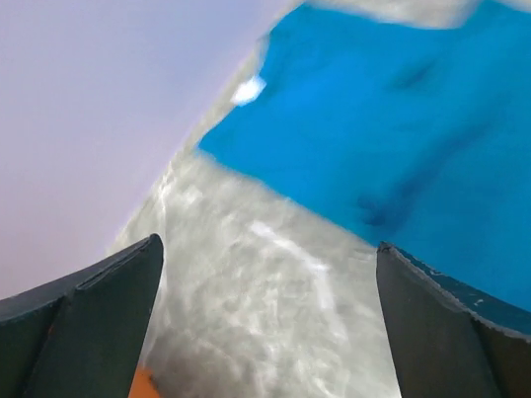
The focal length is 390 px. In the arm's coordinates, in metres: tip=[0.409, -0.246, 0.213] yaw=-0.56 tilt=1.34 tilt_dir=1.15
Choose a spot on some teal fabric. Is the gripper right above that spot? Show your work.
Teal fabric: pixel (444, 143)
Where the gripper would land: (399, 315)
Gap right in the image ~ 0.055 m
Gap up in the image ~ 0.140 m
Image right, in the arm's axes = (cos(yaw), sin(yaw)) = (cos(-0.56), sin(-0.56)) = (0.847, -0.531)
Image up, in the arm's axes = (-sin(yaw), cos(yaw)) = (0.531, 0.847)
Move = gap right * image right + gap up * image up = 0.055 * (0.847, -0.531) + 0.140 * (0.531, 0.847) = (0.121, 0.089) m
Target = tip + move = (0.409, -0.246) + (0.121, 0.089) = (0.530, -0.157) m
Distance to move = sqrt(0.121**2 + 0.089**2) = 0.150 m
Lined up (within 0.02 m)? 0.150 >= 0.02, so no
